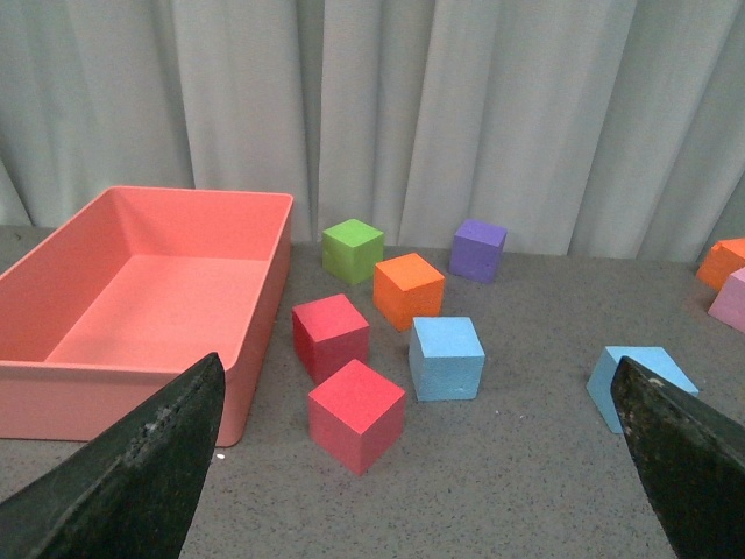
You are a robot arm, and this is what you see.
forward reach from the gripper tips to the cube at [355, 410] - 0.20 m.
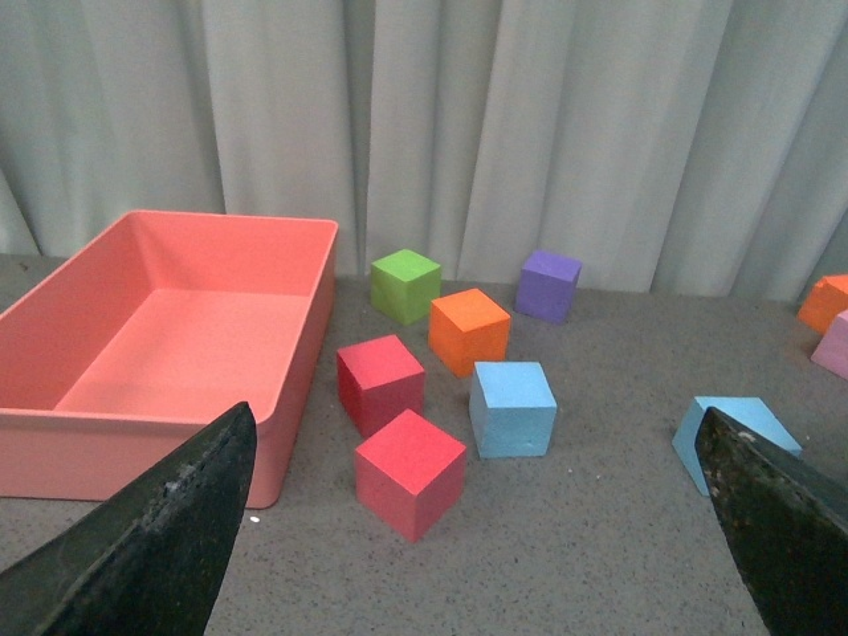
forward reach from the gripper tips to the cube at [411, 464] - 0.20 m.
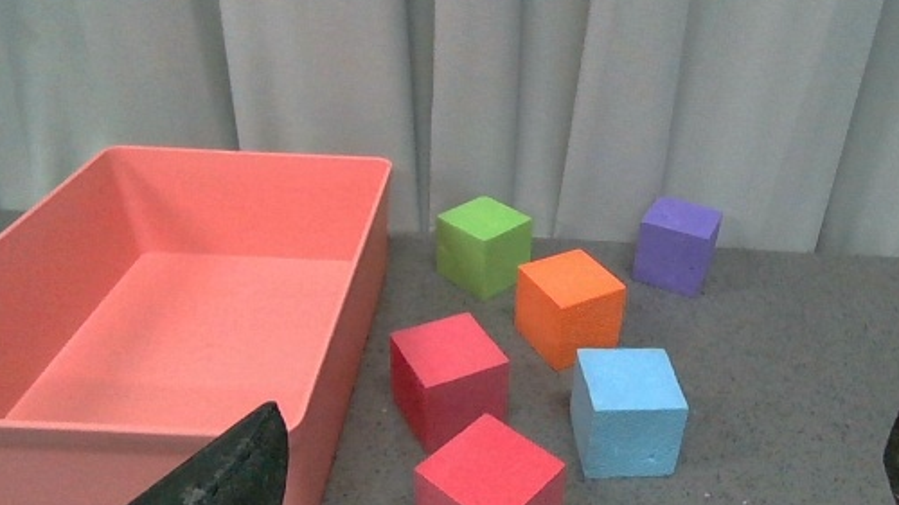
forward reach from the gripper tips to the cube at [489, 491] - 0.20 m.
